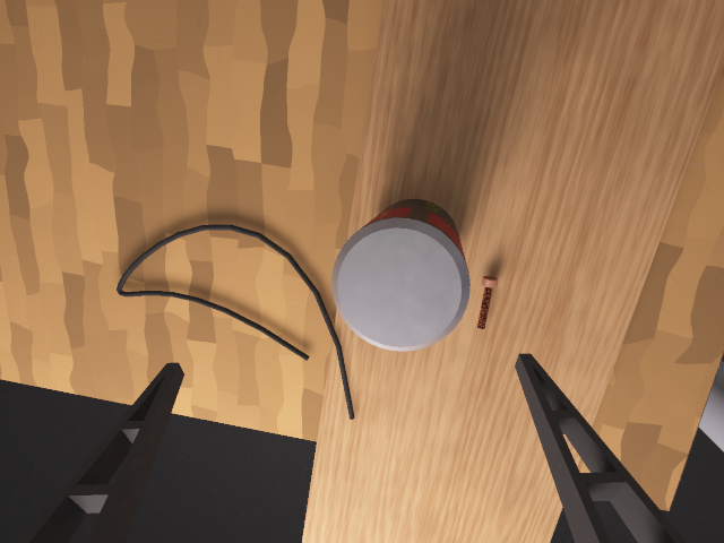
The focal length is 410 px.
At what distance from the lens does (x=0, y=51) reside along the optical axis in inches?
13.13

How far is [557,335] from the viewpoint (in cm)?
30.5

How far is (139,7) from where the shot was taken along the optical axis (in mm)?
305

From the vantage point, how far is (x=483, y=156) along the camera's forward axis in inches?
11.20

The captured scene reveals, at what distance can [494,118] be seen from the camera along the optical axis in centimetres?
27.7

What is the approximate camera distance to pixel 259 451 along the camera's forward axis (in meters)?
1.414

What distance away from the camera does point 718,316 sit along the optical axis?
28.4cm

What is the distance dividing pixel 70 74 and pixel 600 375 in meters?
0.473

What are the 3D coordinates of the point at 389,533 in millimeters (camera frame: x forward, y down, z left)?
(378, 241, -25)

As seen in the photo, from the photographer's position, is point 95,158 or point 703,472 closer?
point 95,158

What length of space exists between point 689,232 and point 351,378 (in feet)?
0.871

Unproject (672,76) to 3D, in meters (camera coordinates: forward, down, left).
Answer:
(0.253, -0.120, -0.192)

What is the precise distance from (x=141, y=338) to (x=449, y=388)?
0.915 feet

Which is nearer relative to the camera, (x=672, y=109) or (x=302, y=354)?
(x=672, y=109)

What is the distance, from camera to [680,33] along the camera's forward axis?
0.247 meters

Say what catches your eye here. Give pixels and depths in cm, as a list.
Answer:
- can [403,277]: 19.0 cm
- bolt [485,299]: 30.0 cm

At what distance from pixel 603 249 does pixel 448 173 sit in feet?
0.391

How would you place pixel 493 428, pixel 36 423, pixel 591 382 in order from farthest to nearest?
1. pixel 36 423
2. pixel 493 428
3. pixel 591 382
